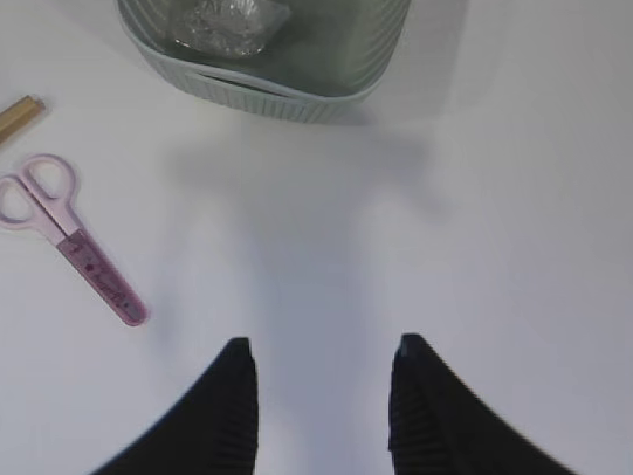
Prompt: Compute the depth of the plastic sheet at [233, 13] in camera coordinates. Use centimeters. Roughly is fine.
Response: It's 36 centimeters away.

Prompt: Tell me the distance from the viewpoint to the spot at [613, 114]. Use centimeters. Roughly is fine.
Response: 42 centimeters or so.

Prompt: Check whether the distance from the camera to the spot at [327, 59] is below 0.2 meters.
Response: No.

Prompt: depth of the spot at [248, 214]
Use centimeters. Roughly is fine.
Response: Approximately 38 centimeters.

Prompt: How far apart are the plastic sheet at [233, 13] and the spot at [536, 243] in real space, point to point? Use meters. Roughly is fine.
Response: approx 0.25 meters

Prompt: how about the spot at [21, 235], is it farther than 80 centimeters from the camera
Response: No.

